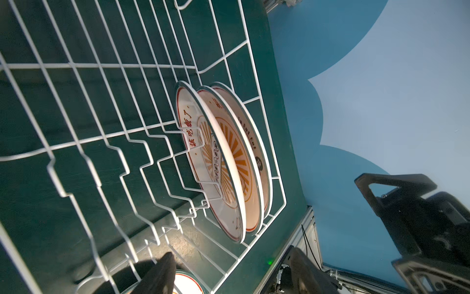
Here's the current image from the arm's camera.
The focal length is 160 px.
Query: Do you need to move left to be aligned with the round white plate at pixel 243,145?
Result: no
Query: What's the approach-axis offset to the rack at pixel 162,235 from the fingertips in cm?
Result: 12.0 cm
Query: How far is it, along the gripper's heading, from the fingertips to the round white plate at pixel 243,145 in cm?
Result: 7.9 cm
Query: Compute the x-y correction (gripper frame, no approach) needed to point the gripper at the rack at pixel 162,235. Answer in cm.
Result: left 11.2 cm and down 13.6 cm
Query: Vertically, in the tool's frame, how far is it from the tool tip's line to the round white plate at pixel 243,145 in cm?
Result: up 2.7 cm
